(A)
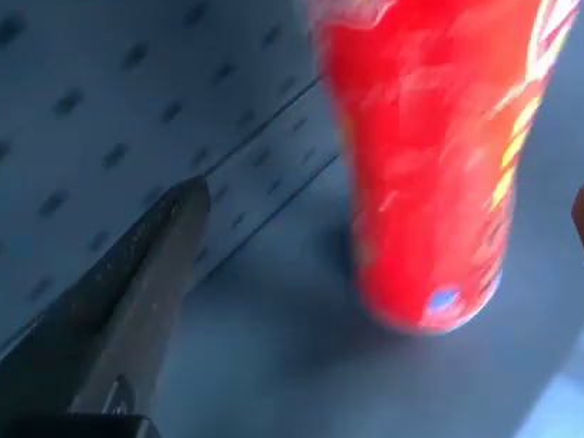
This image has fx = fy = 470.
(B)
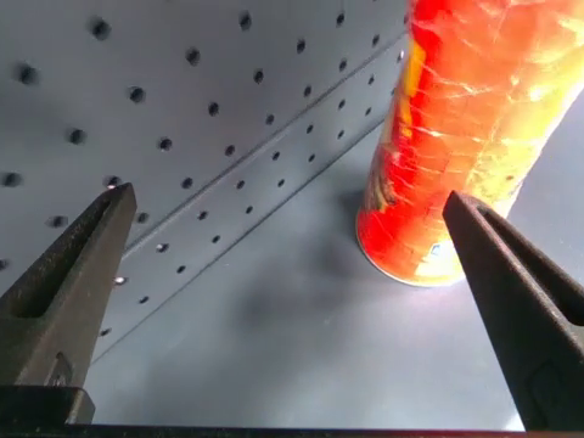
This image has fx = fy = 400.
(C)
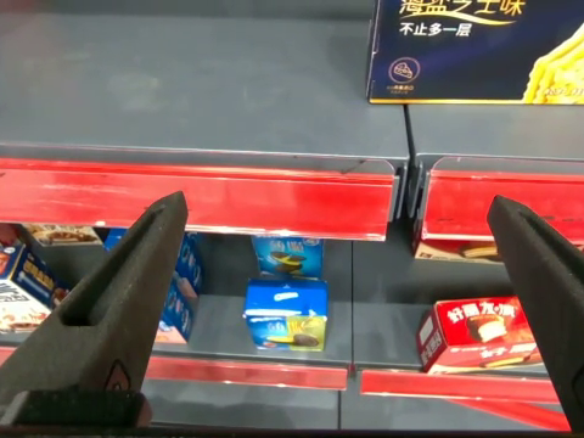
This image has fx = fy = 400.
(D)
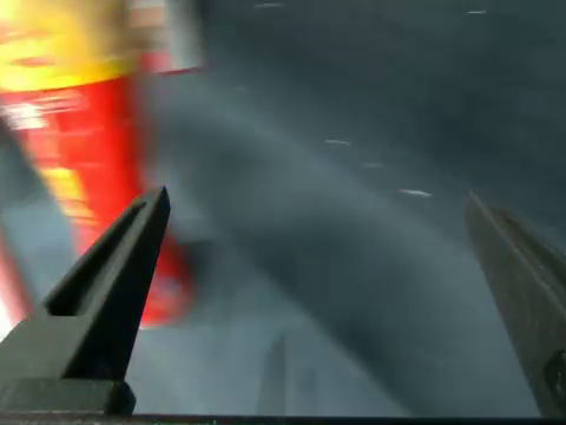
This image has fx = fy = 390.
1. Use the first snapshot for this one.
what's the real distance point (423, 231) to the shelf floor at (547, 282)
around 10.0 cm
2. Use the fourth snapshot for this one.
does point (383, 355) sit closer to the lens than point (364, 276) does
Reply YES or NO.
YES
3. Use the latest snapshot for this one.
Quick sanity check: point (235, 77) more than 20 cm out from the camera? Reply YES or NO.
YES
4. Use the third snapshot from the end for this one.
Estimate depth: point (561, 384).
around 8.1 cm
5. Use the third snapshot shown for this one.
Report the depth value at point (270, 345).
around 54.8 cm
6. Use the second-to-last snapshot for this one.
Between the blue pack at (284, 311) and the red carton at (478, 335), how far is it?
around 22.8 cm
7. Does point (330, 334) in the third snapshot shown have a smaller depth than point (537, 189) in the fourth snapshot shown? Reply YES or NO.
NO
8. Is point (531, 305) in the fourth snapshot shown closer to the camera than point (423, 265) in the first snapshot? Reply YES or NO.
YES
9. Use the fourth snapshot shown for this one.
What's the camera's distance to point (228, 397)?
around 24.0 cm
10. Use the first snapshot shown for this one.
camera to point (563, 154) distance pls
around 24.2 cm
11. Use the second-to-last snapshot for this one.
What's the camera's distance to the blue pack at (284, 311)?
around 46.4 cm
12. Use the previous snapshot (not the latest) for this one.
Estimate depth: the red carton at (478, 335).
around 44.9 cm
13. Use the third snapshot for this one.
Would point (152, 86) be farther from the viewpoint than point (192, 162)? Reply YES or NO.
YES
